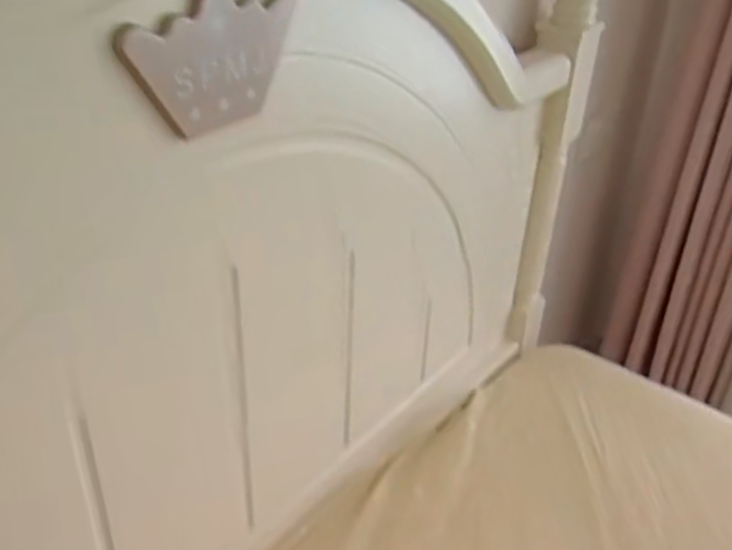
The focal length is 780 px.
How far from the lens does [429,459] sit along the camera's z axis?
1.280 metres

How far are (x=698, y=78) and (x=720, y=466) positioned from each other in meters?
0.873

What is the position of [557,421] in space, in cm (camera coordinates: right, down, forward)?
(33.7, 25.8, 137.5)

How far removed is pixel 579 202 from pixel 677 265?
299 millimetres

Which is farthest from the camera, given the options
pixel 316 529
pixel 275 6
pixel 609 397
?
pixel 609 397

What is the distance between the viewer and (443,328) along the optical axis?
1329 millimetres

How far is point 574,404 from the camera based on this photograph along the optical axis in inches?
55.78

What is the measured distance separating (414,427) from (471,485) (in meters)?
0.140

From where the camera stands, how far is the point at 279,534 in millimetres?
1110

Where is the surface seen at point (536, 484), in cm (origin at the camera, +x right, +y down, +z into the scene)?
(27.4, 33.6, 125.3)

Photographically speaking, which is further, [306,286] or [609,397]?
[609,397]

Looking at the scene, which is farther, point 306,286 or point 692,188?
point 692,188

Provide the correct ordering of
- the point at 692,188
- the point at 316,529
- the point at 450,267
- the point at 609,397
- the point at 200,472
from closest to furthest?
1. the point at 200,472
2. the point at 316,529
3. the point at 450,267
4. the point at 609,397
5. the point at 692,188

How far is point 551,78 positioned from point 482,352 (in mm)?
516

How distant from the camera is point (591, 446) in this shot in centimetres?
133.4

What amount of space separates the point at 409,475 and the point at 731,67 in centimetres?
112.3

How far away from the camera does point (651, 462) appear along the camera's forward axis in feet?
4.289

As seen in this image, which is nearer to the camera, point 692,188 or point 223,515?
point 223,515

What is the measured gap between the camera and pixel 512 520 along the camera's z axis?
3.905 feet

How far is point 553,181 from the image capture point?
142.2 centimetres

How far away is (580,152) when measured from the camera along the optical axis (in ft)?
6.613

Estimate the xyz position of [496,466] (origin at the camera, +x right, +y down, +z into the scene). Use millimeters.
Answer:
(213, 313, 1274)

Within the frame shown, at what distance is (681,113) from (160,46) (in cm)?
148.7
